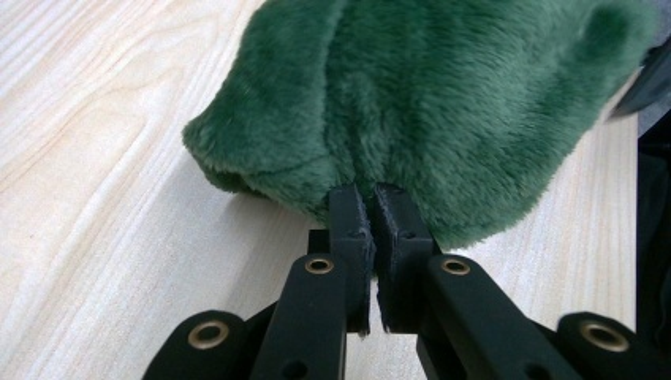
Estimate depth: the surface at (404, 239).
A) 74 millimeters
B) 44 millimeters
A
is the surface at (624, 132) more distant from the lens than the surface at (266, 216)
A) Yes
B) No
A
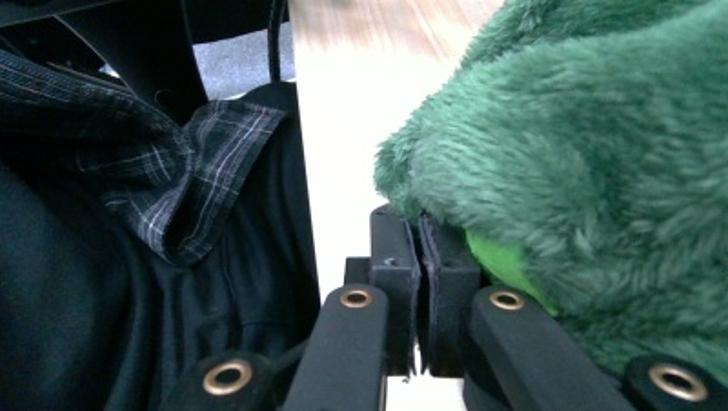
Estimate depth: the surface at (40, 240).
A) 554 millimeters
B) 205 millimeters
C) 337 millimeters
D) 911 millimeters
B
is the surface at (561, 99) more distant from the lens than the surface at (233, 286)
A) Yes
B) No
B
